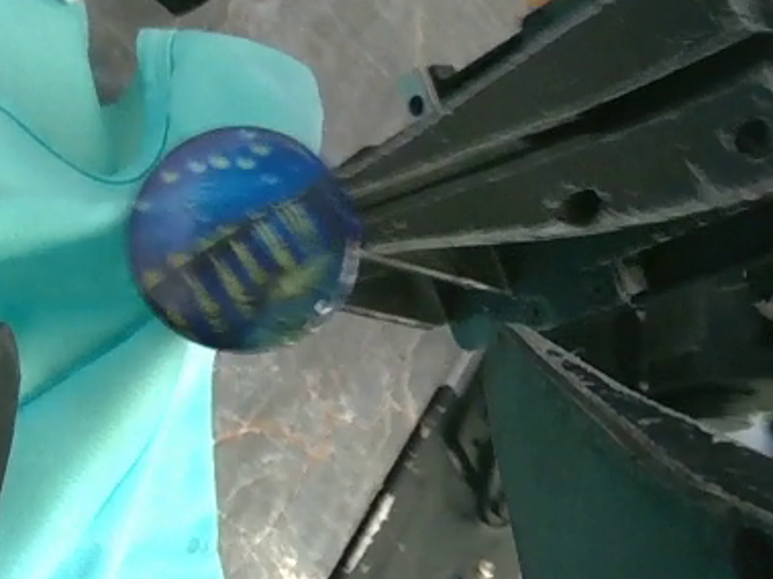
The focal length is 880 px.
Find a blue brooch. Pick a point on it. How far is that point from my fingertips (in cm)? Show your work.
Where the fingertips would meet: at (251, 347), depth ~ 14.9 cm
Blue brooch: at (241, 239), depth ~ 16.9 cm
Forward = object depth - fingertip depth = 16.9 - 14.9 = 2.0 cm
Right of the fingertips ~ -0.2 cm
Down from the fingertips ~ -1.8 cm
Distance = sqrt(forward**2 + right**2 + down**2) = sqrt(2.0**2 + (-0.2)**2 + (-1.8)**2) = 2.7 cm
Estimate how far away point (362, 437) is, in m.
0.408
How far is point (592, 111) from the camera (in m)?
0.177
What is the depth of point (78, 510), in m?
0.216
